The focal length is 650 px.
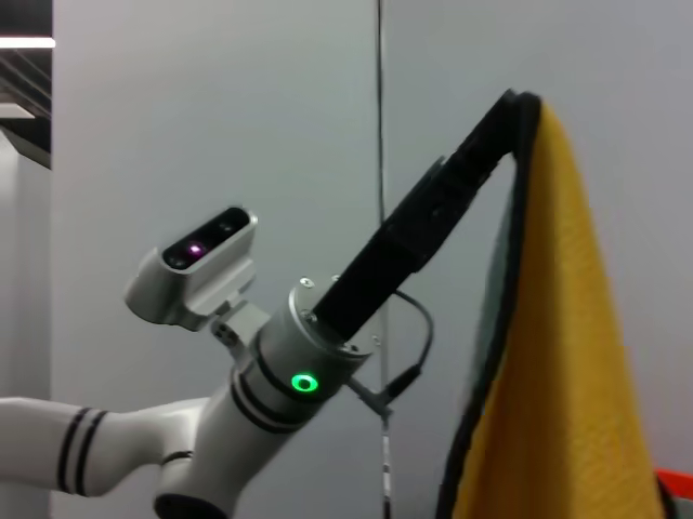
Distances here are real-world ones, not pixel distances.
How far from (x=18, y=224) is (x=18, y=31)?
1.54 meters

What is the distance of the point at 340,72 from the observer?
727 millimetres

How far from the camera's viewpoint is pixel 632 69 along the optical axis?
0.77 meters

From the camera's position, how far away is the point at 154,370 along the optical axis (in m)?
0.70

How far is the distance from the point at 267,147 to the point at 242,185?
0.166ft

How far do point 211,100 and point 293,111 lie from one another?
3.55 inches

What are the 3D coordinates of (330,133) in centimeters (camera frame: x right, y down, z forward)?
(-2.5, -14.2, 72.5)

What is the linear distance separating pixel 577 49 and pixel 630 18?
0.239ft

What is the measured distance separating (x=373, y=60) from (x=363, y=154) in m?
0.10

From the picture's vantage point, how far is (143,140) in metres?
0.71

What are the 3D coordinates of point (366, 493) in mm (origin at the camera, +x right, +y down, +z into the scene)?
(14, 252, 715)

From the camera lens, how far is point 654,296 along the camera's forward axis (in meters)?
0.78

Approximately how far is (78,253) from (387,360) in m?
0.35

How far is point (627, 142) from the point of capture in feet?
2.55

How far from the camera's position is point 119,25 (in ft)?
2.35

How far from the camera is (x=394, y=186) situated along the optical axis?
733 millimetres

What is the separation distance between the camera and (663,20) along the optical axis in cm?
77.6

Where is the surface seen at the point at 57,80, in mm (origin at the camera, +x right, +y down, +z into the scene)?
(-318, -195, 713)
